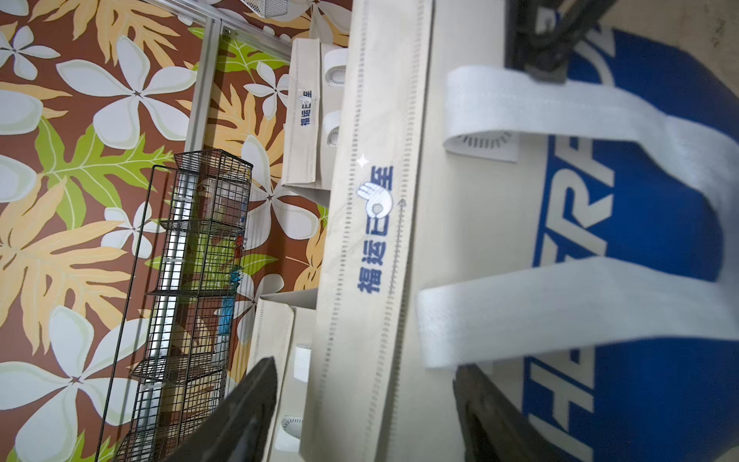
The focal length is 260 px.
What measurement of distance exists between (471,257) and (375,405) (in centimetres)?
6.1

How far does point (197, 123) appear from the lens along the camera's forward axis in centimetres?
55.6

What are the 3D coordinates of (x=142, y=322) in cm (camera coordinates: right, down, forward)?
(-41.8, 16.7, 48.3)

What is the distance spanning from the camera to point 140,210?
504 millimetres

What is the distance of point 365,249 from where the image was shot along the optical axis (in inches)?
3.86

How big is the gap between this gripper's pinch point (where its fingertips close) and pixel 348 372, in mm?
7

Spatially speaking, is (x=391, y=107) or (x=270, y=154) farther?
(x=270, y=154)

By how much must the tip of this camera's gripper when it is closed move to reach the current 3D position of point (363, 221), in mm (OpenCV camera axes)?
(-1, -52, 3)

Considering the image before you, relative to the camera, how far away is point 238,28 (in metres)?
0.634

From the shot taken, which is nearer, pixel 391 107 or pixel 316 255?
pixel 391 107

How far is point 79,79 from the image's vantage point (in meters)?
0.487

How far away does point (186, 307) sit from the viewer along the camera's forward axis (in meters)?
0.514

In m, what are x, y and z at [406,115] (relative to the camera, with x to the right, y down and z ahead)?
(0.015, -0.039, 0.097)

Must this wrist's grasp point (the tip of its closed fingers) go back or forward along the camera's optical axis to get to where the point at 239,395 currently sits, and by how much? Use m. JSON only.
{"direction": "back", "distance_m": 0.021}

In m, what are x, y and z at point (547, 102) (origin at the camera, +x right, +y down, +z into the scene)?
(0.069, -0.045, 0.099)

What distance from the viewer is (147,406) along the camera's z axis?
0.447 m

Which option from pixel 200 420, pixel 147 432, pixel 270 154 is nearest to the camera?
pixel 147 432

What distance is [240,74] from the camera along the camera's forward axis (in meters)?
0.644

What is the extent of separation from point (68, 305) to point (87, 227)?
0.414 ft

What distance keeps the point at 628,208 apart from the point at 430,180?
3.47 inches

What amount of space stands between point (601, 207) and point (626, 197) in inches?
0.51

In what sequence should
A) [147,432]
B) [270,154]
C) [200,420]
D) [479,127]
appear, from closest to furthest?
[479,127], [147,432], [200,420], [270,154]

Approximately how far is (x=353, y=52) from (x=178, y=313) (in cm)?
57.8

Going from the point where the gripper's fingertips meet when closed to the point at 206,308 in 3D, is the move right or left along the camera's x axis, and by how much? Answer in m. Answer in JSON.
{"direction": "left", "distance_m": 0.329}

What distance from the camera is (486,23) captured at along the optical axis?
10.0cm

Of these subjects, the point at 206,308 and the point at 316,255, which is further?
the point at 316,255

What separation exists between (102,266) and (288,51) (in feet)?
2.024
